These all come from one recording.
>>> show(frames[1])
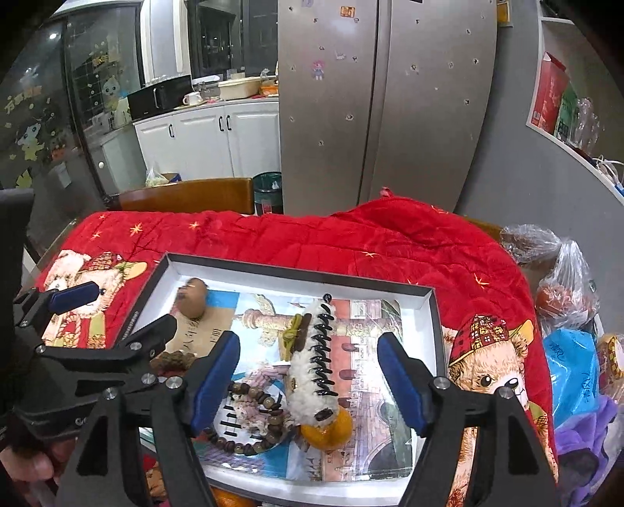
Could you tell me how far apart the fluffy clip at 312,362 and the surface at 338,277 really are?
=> Roughly 3.8 inches in a straight line.
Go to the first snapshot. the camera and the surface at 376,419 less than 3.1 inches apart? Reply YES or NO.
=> NO
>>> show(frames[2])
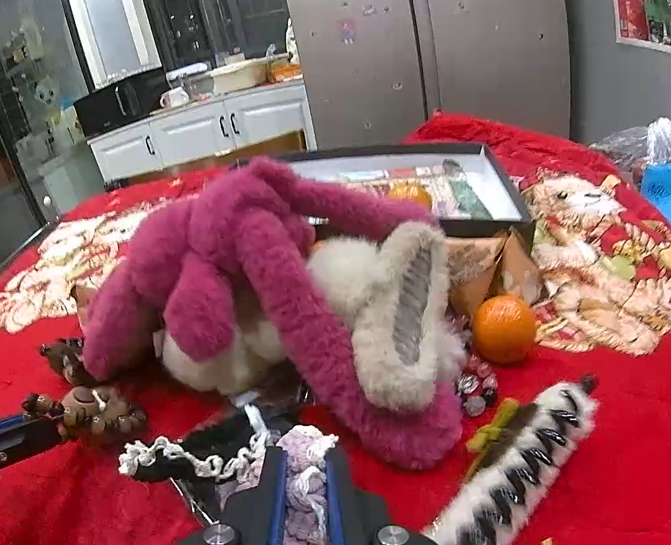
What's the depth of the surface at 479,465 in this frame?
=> Close to 5.5 inches.
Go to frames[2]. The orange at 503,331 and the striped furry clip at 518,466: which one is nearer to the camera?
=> I'd say the striped furry clip.
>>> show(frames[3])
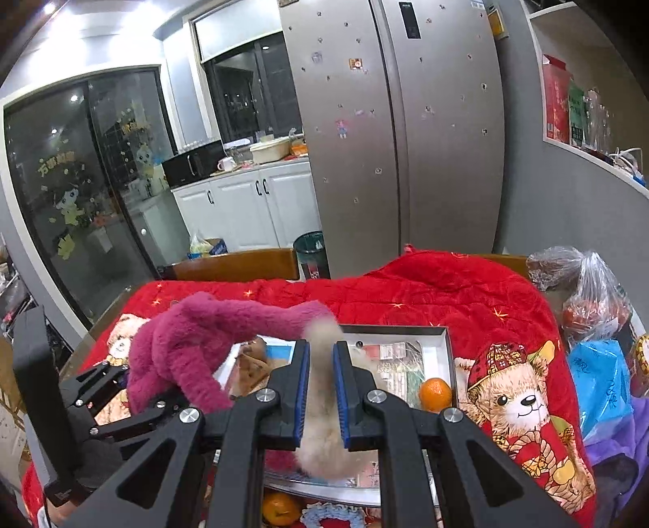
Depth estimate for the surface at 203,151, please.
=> I'd say 61.9 inches.
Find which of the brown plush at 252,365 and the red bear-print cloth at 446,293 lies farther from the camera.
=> The more distant is the red bear-print cloth.
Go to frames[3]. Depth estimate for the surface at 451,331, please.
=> That's 12.1 inches.
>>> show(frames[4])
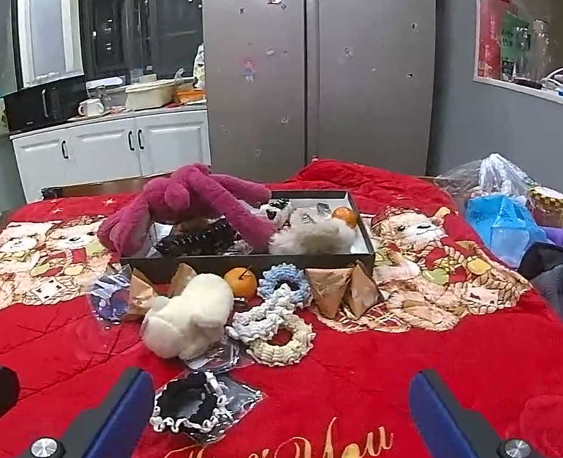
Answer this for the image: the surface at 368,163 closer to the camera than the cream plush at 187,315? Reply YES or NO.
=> NO
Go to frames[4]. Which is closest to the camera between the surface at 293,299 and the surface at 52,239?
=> The surface at 293,299 is in front.
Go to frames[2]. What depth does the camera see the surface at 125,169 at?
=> The camera is 76.8 inches from the surface at 125,169.
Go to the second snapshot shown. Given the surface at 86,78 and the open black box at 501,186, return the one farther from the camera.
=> The surface at 86,78 is the more distant one.
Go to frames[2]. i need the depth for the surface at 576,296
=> Looks like 9.7 inches.
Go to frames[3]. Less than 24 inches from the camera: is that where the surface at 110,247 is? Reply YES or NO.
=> NO
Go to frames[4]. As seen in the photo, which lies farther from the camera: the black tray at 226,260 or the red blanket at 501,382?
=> The black tray, by depth.
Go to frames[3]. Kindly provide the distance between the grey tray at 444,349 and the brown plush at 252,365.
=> Estimated: 9.5 inches.
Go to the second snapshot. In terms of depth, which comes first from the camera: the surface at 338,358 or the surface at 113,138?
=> the surface at 338,358
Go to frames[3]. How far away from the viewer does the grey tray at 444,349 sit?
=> I'd say 10.7 inches.
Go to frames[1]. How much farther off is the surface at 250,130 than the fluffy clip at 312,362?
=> That's about 45.2 inches.
